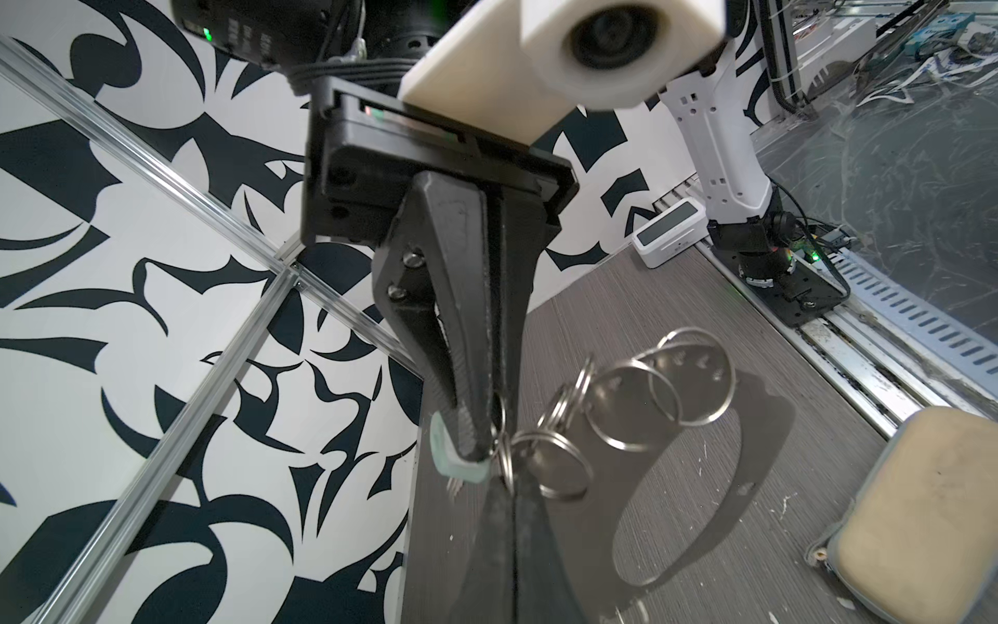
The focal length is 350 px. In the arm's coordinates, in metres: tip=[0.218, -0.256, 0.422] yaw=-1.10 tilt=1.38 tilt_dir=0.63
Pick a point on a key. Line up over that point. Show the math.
Key: pixel (451, 459)
Where the gripper would land: below the picture
Offset right in the picture ≈ -0.024 m
Offset up in the picture ≈ 0.018 m
Picture right, in the arm's axes = (cos(yaw), sin(yaw)) = (cos(-1.10), sin(-1.10)) = (0.454, -0.891)
Picture up, in the arm's axes = (-sin(yaw), cos(yaw)) = (0.891, 0.454)
Move = offset right * picture right + offset up * picture up = -0.024 * (0.454, -0.891) + 0.018 * (0.891, 0.454) = (0.005, 0.030) m
New position = tip + move = (0.218, -0.256) + (0.005, 0.030) = (0.223, -0.226) m
Length of the move = sqrt(0.005^2 + 0.030^2) = 0.030 m
Lined up already (within 0.02 m)? 0.030 >= 0.02, so no
